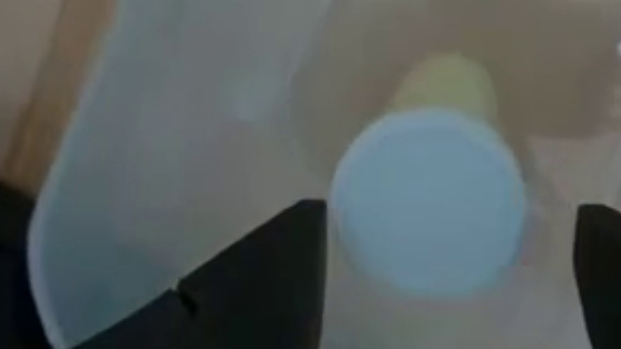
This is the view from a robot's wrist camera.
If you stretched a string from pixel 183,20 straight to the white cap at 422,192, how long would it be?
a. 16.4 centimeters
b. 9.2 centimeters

b.

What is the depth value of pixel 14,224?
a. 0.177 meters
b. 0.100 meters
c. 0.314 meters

a.

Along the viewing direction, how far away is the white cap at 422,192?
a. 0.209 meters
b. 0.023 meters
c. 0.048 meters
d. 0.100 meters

d.

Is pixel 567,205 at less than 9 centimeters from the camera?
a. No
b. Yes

a.

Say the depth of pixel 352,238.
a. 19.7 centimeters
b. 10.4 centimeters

b.

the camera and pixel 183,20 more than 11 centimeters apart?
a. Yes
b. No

a.

